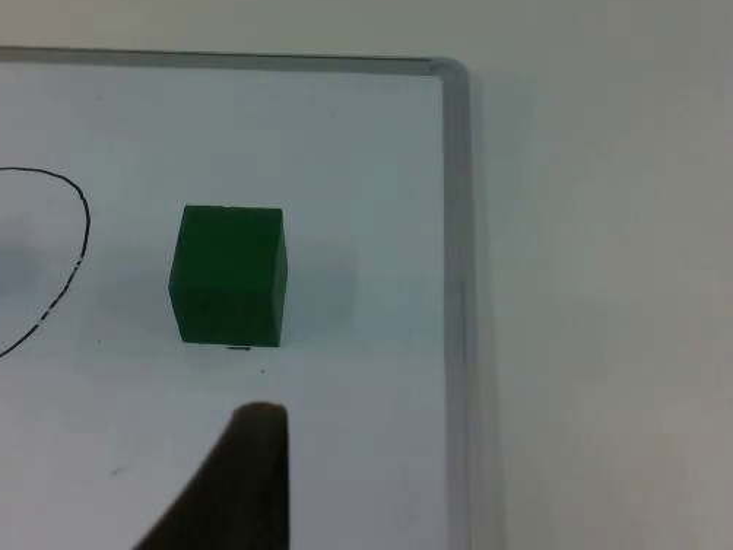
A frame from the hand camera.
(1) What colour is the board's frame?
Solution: The frame is grey.
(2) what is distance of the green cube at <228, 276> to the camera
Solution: 39.8 cm
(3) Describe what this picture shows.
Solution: A green cube rests on a white board with a grey frame, with part of a curved black line at the left and a dark, blurry shape at the bottom edge.
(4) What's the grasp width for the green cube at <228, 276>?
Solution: 5.5 cm
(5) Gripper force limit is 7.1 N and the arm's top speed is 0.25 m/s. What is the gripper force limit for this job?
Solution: The gripper force limit is 7.1 N.
